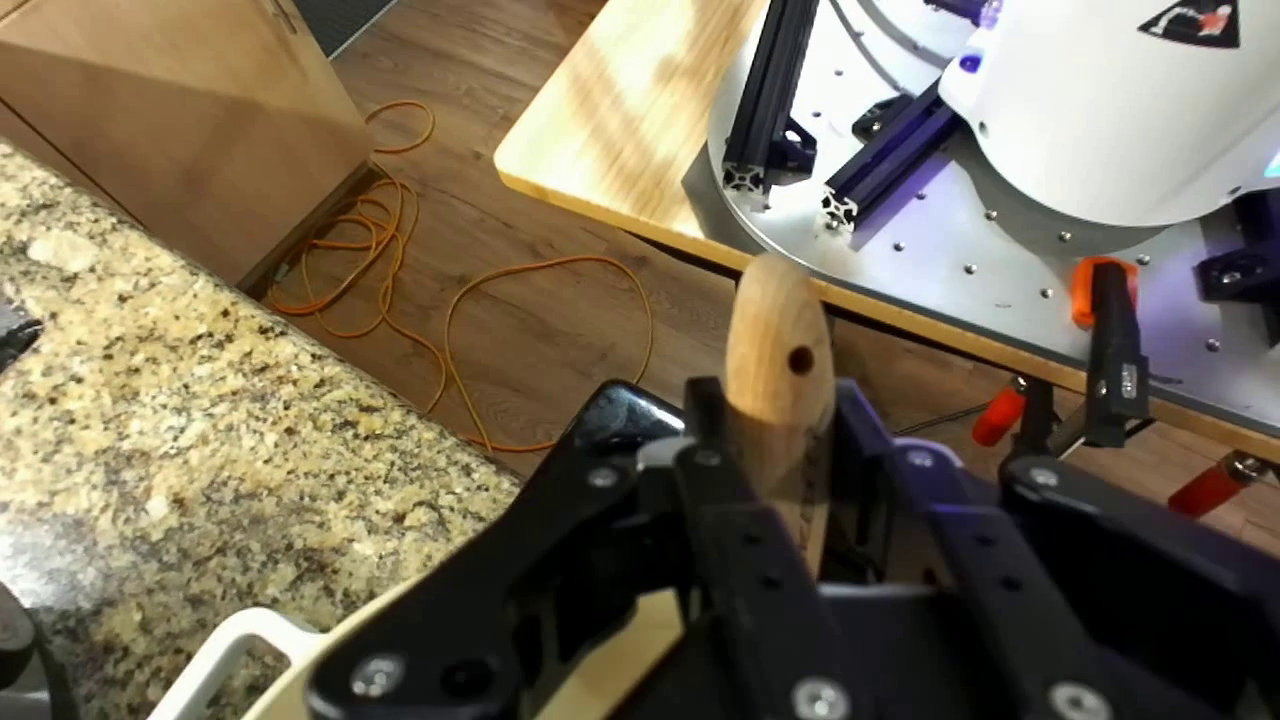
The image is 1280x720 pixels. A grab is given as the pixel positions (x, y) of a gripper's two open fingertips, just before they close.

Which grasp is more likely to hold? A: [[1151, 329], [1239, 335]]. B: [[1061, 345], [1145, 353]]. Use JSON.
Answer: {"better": "B", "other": "misses"}

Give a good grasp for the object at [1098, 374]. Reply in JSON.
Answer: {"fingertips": [[1056, 330], [1153, 359]]}

